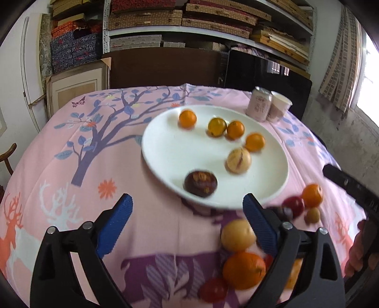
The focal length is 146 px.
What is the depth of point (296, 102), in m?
1.066
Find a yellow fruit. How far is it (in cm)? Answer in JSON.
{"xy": [237, 235], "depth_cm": 12.7}
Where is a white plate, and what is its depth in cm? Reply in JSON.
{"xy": [165, 151], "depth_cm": 24.1}
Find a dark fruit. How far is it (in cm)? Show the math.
Position in the image: (201, 183)
Opposite edges: (186, 176), (215, 189)
Span in pixels = √((215 - 186)² + (189 - 176)²) = 32 px
Actual span ≈ 3.9 cm
Distance from the camera = focal length · actual span / span in pixels = 146 · 3.9 / 32 = 17.8 cm
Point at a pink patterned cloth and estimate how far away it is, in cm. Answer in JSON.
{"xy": [71, 165], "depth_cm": 20.0}
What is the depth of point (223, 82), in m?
1.007
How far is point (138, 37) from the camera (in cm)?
76.1
